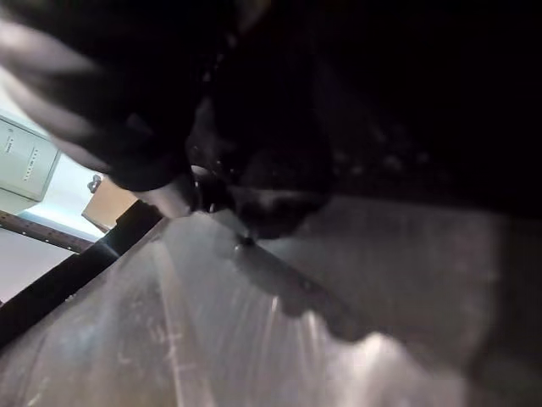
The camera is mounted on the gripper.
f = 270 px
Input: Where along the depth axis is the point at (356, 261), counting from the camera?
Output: about 8.0 cm
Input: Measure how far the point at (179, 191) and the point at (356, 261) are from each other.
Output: about 6.1 cm
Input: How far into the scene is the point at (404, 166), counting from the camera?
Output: about 8.0 cm
